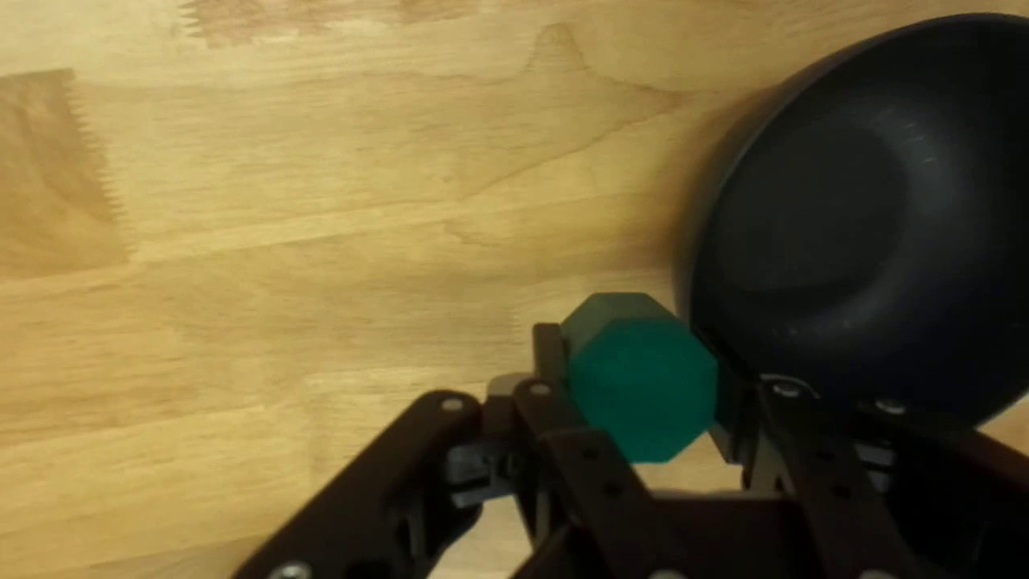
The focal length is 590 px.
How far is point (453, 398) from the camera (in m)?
0.119
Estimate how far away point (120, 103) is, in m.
0.224
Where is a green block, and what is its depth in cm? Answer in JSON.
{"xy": [643, 389], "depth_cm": 14.9}
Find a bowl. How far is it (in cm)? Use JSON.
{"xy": [812, 210], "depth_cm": 27.0}
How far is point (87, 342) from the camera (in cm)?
25.8
